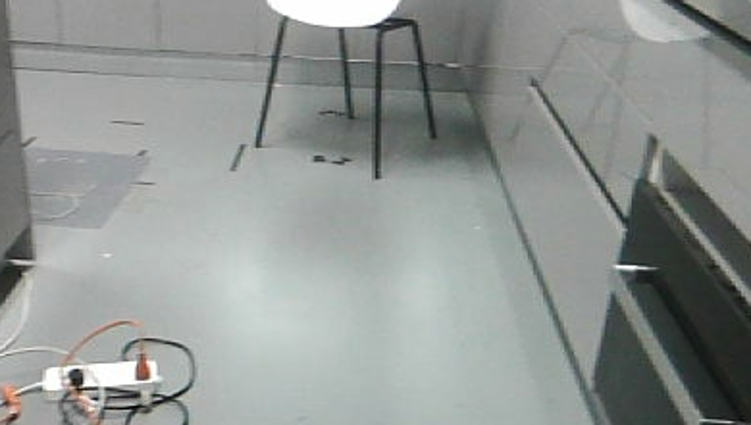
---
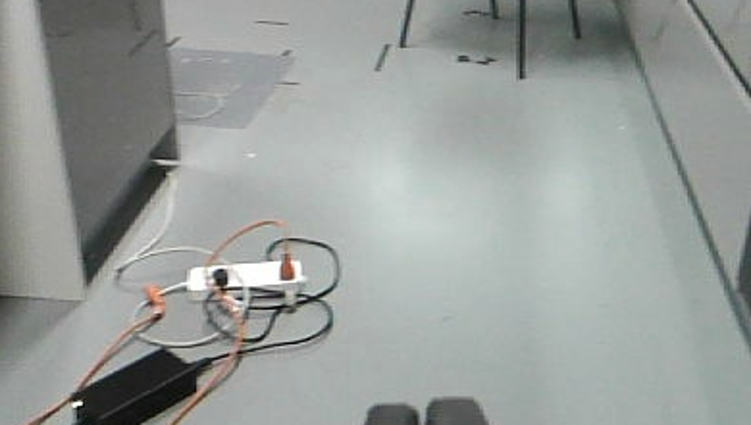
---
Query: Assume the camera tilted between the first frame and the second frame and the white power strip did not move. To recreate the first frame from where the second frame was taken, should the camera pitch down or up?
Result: up
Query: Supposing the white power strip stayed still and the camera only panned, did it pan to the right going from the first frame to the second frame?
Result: no
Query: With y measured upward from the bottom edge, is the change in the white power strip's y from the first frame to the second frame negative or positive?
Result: positive
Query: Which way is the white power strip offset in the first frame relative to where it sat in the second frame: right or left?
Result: left
